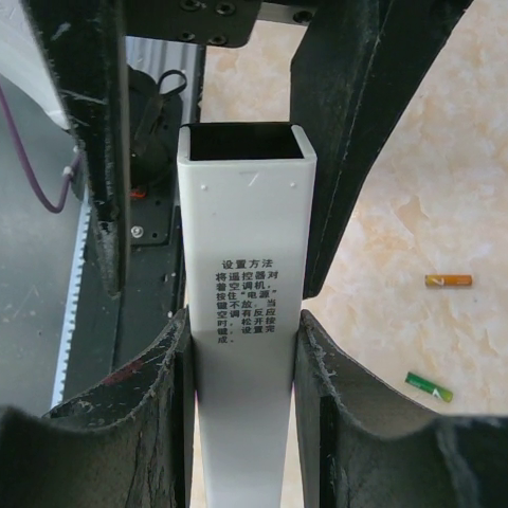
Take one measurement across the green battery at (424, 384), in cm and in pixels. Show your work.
True size ≈ 4.4 cm
Endpoints: (406, 376), (451, 398)
Size in pixels = √((451 − 406)² + (398 − 376)²) = 50 px
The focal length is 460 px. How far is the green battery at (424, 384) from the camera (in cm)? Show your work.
Distance from the camera = focal length × true size / size in pixels = 460 × 4.4 / 50 = 40.5 cm
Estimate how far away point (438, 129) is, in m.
0.502
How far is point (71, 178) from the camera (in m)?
0.564
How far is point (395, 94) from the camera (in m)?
0.100
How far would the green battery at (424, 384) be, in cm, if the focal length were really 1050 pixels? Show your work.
Distance from the camera = focal length × true size / size in pixels = 1050 × 4.4 / 50 = 92.4 cm
